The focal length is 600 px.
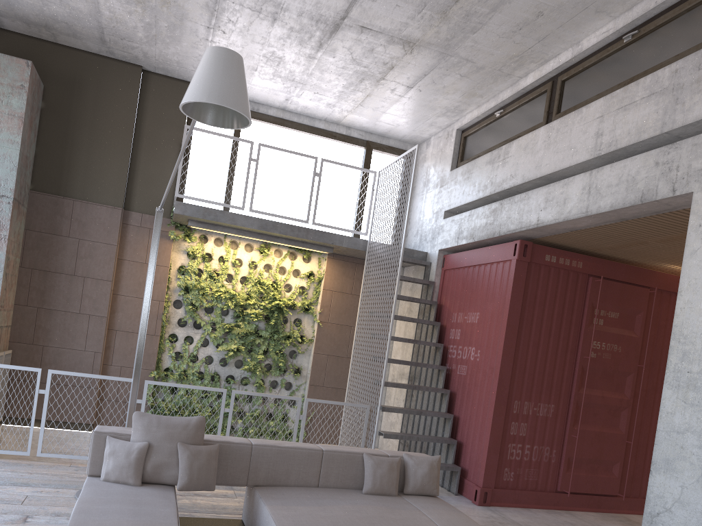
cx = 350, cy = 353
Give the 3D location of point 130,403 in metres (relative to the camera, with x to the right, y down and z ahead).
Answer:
(-2.06, 0.46, 5.61)

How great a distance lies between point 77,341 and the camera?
27.1ft

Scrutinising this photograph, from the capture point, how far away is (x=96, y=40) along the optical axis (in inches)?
304

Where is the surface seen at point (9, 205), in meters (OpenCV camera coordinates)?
(-4.08, -1.78, 7.19)

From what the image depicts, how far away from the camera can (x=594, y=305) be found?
23.8ft

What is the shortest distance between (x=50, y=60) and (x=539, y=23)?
620cm

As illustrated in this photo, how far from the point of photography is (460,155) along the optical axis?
854 centimetres

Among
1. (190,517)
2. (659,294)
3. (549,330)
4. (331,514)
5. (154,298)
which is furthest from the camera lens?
(154,298)

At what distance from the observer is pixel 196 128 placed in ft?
25.7

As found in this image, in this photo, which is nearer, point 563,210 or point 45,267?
point 563,210

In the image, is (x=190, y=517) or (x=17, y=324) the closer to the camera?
(x=190, y=517)

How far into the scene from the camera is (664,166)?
484 centimetres

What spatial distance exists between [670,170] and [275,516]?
4.07 meters

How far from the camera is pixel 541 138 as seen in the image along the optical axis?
21.5 ft

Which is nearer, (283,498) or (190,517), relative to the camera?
(283,498)

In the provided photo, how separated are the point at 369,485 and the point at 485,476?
2.25 m

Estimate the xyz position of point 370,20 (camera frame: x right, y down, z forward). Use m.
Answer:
(0.20, -3.49, 6.30)

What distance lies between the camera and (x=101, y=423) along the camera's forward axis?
8.52 metres

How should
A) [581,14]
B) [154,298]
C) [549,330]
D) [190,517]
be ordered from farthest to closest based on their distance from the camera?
[154,298]
[549,330]
[581,14]
[190,517]

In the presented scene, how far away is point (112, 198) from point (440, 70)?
15.3 feet

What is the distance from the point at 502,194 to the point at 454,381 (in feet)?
7.97

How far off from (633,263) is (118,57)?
732 cm

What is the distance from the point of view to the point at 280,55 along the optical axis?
741 cm
